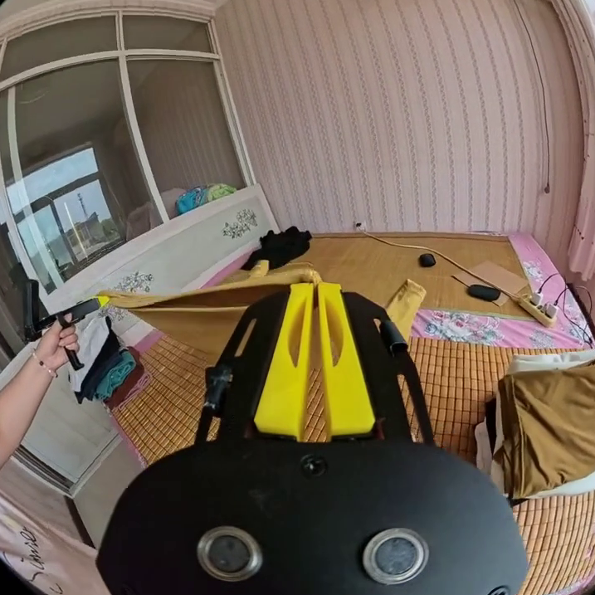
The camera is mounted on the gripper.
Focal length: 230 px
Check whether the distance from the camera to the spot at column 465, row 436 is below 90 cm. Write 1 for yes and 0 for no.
1
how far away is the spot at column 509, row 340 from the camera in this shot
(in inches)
It's 23.3 in away.
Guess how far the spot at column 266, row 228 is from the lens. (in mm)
Estimated at 2028 mm.
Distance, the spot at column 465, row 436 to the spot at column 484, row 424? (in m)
Straight line: 0.065 m.
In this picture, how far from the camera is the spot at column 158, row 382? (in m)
Looks like 0.928 m.
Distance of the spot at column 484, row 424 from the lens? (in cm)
40.2 cm.
